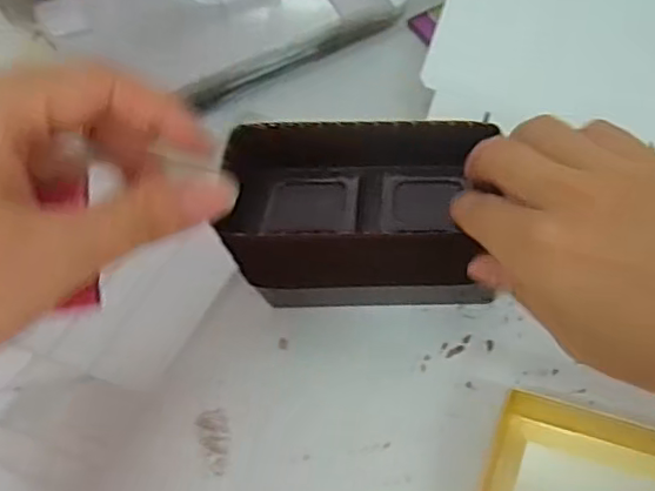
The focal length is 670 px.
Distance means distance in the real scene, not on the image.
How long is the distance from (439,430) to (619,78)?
207 mm

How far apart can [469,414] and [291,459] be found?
7.8 cm

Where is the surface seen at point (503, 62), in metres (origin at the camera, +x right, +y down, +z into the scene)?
(0.095, -0.099, 0.352)

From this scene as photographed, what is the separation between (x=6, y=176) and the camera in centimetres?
20.4

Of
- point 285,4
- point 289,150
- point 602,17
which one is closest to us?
point 289,150

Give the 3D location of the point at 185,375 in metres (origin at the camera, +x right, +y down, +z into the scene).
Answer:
(-0.059, 0.058, 0.324)

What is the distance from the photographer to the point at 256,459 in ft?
0.98

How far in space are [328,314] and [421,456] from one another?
0.08 metres

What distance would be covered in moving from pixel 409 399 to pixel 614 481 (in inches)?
3.77

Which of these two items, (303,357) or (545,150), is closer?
(545,150)

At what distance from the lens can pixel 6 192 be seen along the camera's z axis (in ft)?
0.67

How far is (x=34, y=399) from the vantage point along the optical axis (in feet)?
1.09

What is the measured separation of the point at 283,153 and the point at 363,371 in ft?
0.34

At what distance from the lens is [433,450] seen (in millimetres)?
284

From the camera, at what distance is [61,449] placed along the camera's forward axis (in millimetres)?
318

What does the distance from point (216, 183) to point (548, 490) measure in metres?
0.18

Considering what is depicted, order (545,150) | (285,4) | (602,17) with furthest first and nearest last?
(285,4)
(602,17)
(545,150)

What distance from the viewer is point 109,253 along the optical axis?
0.21m

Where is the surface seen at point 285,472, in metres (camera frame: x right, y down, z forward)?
(-0.015, 0.096, 0.294)

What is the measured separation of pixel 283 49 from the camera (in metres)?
0.39

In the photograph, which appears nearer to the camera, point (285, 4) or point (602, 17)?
point (602, 17)

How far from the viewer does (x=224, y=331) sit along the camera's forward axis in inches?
13.11

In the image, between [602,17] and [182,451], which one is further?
[602,17]
